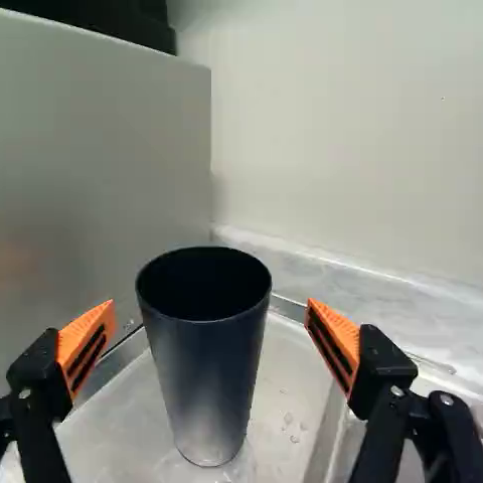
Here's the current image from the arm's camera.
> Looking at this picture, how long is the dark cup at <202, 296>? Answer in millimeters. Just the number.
169
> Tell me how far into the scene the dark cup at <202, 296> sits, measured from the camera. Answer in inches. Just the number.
8.3
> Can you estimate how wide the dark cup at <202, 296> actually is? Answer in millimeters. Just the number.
68
